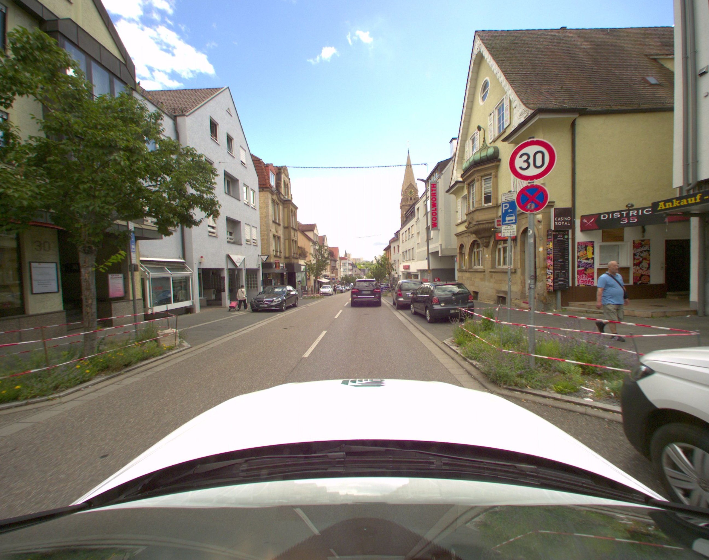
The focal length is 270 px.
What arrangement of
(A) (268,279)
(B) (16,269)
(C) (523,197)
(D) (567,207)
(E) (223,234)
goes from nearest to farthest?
(C) (523,197)
(B) (16,269)
(D) (567,207)
(E) (223,234)
(A) (268,279)

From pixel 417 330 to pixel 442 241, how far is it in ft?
50.2

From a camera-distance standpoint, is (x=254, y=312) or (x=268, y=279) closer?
(x=254, y=312)

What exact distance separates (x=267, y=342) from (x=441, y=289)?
19.9 feet

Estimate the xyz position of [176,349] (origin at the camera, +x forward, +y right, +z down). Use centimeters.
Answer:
(641, -443, 170)

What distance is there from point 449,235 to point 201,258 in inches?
707

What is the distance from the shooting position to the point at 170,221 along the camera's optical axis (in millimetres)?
5944

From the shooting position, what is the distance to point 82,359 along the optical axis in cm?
470

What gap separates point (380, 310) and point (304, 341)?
7.57 metres

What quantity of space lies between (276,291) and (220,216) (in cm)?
1074

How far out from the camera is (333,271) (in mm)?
79624

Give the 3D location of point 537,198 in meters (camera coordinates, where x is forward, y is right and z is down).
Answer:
(3.82, 2.56, -1.13)

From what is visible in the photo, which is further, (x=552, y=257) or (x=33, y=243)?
(x=552, y=257)

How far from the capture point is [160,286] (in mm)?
14380

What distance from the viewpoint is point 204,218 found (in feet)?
25.1

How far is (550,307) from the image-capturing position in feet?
33.2

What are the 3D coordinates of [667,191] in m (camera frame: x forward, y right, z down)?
(10.00, 11.60, -3.24)

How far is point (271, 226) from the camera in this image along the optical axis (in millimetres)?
25893

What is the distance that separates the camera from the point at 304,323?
10116 mm

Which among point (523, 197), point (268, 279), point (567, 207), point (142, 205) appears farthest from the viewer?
point (268, 279)

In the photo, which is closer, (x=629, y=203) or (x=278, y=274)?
(x=629, y=203)

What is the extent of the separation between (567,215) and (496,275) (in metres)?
4.55

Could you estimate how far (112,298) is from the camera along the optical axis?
10523mm
